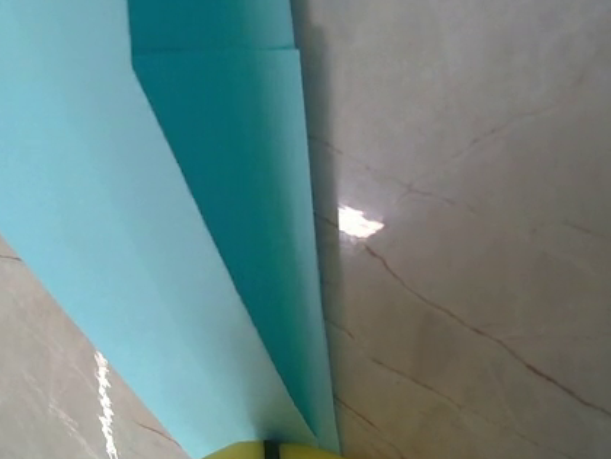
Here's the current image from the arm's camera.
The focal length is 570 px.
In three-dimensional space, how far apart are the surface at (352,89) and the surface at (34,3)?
2 inches

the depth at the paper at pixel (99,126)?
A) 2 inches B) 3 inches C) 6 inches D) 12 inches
B)

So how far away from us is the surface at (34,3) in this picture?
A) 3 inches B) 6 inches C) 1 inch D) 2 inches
A)

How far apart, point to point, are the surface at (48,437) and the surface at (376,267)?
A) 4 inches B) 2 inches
A)

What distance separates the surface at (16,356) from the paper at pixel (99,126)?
3 inches

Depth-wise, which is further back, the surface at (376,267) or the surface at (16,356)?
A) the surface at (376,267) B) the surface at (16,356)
B)

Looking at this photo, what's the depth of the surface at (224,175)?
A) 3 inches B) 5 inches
A)

